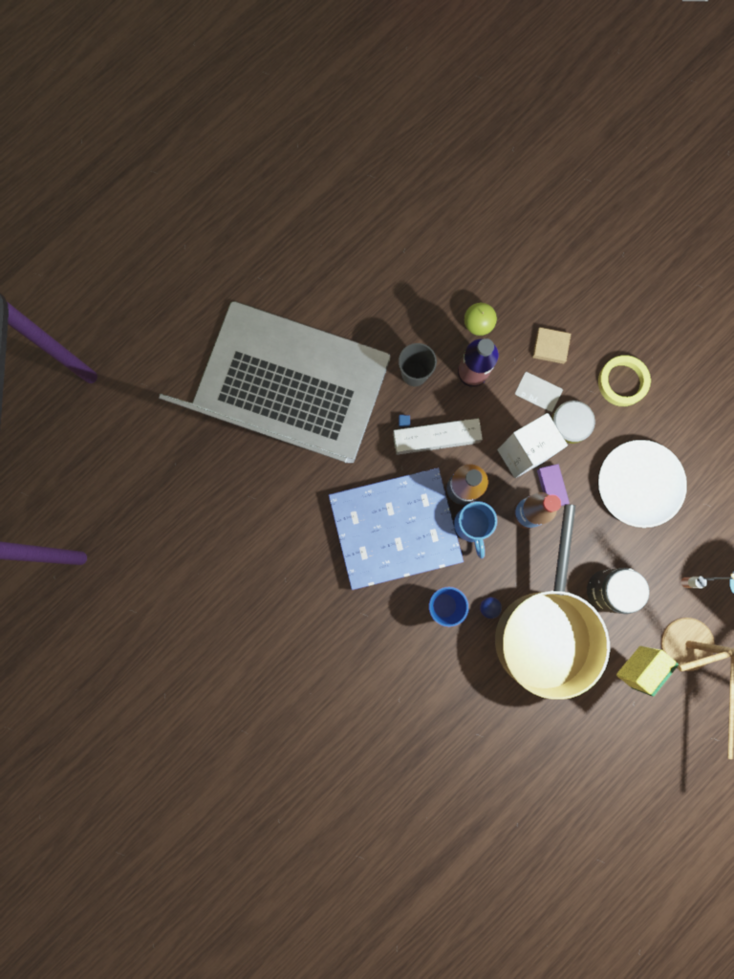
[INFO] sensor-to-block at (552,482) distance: 1.63m.
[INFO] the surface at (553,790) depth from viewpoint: 1.59m.
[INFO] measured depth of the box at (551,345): 1.67m.
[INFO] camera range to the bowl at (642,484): 1.66m.
